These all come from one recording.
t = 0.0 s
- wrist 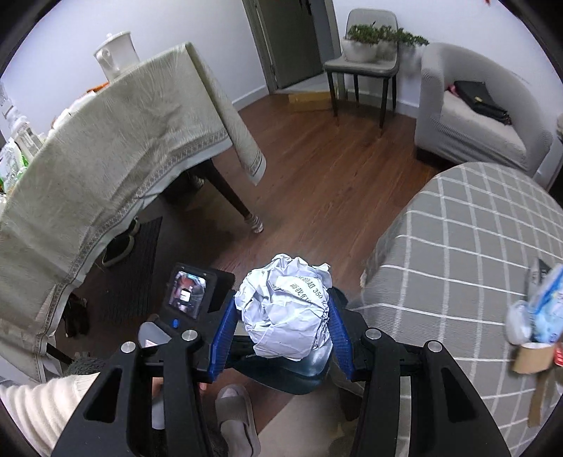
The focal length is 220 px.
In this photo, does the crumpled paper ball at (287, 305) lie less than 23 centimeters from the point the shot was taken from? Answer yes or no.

Yes.

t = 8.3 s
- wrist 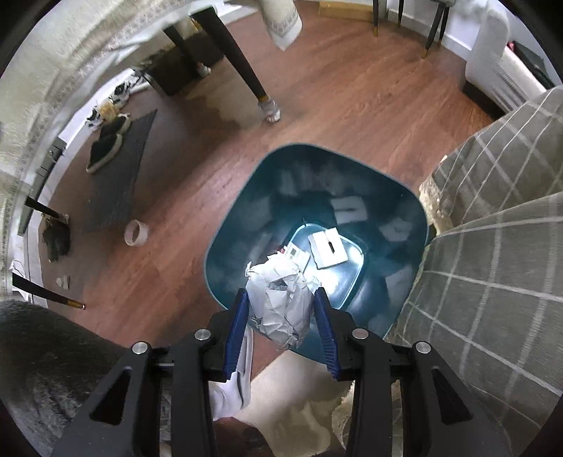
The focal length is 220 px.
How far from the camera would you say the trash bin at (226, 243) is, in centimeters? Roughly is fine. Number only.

27

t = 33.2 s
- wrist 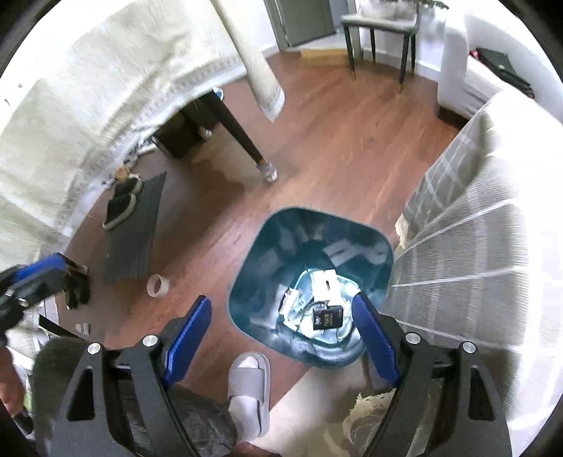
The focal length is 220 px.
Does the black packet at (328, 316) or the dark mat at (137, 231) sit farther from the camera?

dark mat

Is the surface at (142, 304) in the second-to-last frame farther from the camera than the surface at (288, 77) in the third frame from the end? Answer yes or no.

No.

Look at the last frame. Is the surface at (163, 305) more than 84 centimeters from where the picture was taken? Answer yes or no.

No.

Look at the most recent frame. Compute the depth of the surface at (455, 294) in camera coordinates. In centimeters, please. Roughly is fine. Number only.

9

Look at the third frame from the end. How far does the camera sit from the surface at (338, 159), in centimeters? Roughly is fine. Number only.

105

